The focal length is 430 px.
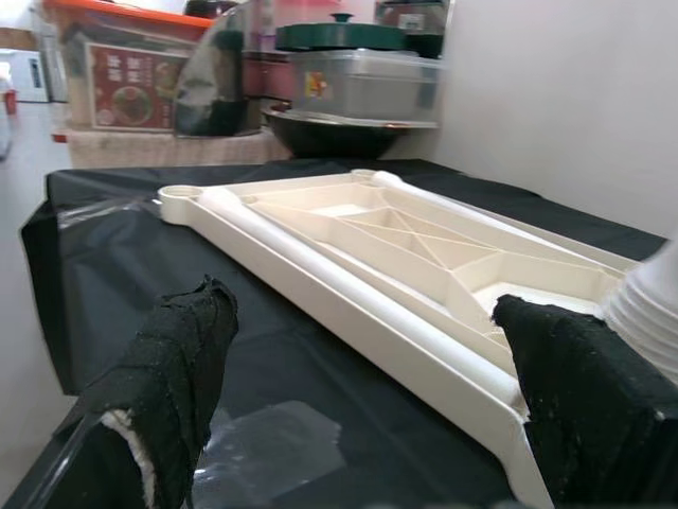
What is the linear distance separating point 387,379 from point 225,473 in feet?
0.401

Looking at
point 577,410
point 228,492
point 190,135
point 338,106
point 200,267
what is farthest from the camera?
point 190,135

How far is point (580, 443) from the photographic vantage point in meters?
0.072

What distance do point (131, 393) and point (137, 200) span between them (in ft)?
1.864

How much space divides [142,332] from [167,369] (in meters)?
0.011

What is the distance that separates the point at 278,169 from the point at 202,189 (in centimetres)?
27.1

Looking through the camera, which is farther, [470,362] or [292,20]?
[292,20]

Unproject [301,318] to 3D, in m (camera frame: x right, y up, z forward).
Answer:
(-0.033, -0.054, 0.358)

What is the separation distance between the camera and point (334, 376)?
0.296 metres

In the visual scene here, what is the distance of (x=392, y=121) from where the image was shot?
925 millimetres

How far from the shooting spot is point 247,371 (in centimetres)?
29.3

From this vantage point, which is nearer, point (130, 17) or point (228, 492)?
point (228, 492)

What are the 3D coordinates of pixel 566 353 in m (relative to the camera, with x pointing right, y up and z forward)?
(0.041, -0.018, 0.077)

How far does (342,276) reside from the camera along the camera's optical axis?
0.345 meters

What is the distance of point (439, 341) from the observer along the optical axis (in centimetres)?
28.3

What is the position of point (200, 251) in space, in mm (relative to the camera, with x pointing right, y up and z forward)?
(-147, 2, 453)

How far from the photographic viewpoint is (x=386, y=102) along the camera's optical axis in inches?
35.92

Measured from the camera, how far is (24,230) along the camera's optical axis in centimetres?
73.9

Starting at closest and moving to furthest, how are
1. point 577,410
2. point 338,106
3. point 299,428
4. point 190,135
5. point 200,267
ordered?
1. point 577,410
2. point 299,428
3. point 200,267
4. point 338,106
5. point 190,135

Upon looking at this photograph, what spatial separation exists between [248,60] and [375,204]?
0.750m

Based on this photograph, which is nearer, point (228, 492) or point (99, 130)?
point (228, 492)

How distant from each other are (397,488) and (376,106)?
2.666 ft

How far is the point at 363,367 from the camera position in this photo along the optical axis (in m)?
0.308
